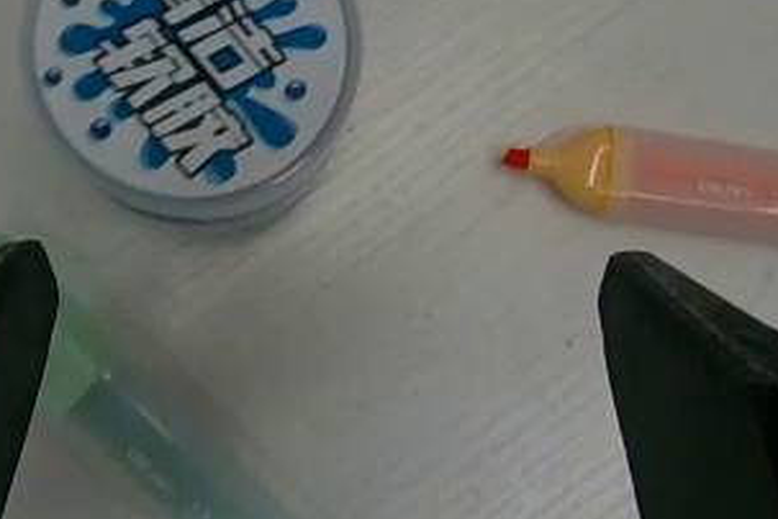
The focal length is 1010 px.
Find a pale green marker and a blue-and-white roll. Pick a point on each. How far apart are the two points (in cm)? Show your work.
Pale green marker: at (173, 458), depth ≈ 23.9 cm
Blue-and-white roll: at (191, 50), depth ≈ 18.8 cm
Gap in the image plane ≈ 9.2 cm
Depth gap = 23.9 - 18.8 = 5.1 cm
Distance = √(gap in the image plane² + depth gap²) = √(9.2² + 5.1²) = 10.5 cm
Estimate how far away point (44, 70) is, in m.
0.18
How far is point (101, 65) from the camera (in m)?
0.19
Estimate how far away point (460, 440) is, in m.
0.25
